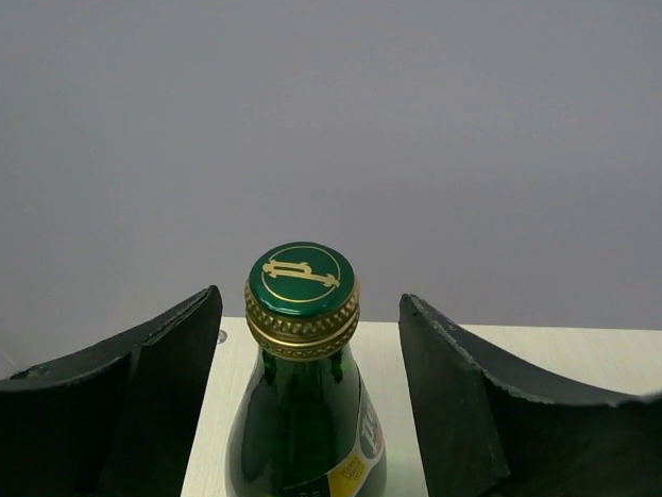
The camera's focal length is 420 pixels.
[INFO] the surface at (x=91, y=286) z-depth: 19 inches
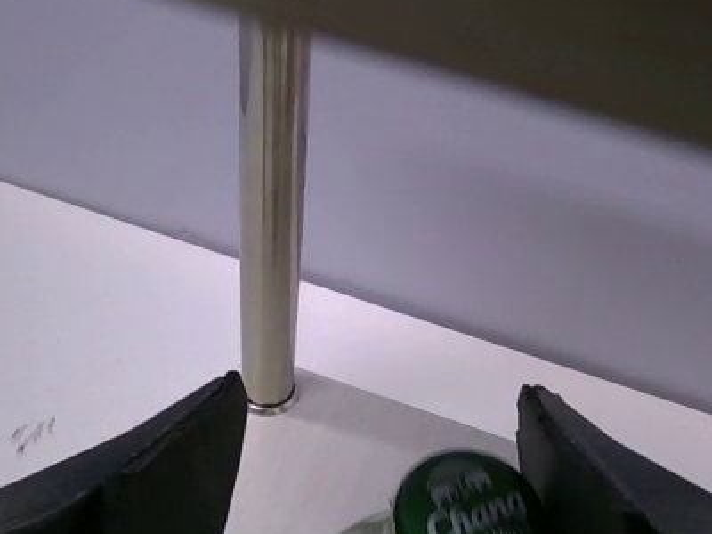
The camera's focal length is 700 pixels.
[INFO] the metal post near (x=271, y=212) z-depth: 10 inches
